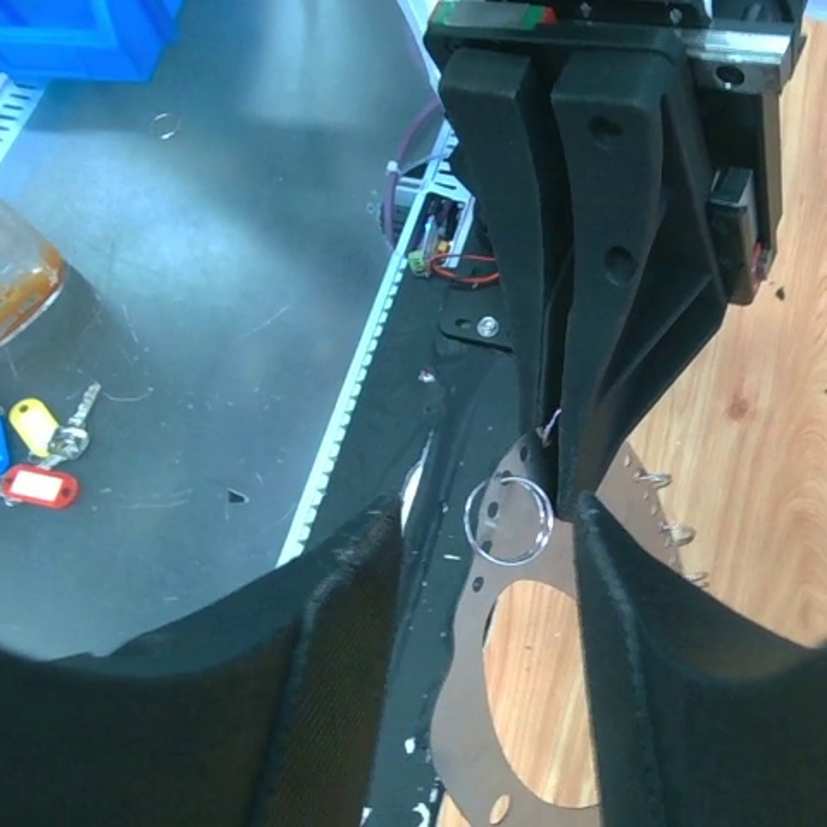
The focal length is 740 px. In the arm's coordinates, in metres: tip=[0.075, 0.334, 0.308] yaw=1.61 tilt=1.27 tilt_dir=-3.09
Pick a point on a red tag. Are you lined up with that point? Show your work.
Red tag: pixel (33, 486)
Going straight down, the gripper lands at: (517, 650)
Offset right in the image ≈ -0.307 m
Offset up in the image ≈ 0.097 m
Image right, in the arm's axes = (cos(yaw), sin(yaw)) = (cos(1.61), sin(1.61)) = (-0.039, 0.999)
Image up, in the arm's axes = (-sin(yaw), cos(yaw)) = (-0.999, -0.039)
Move = offset right · image right + offset up · image up = -0.307 · (-0.039, 0.999) + 0.097 · (-0.999, -0.039) = (-0.085, -0.310) m
New position = tip + move = (0.075, 0.334) + (-0.085, -0.310) = (-0.010, 0.024) m
Length of the move = √((-0.085)² + (-0.310)²) = 0.321 m
Lined up (within 0.02 m)? 0.321 ≥ 0.02, so no
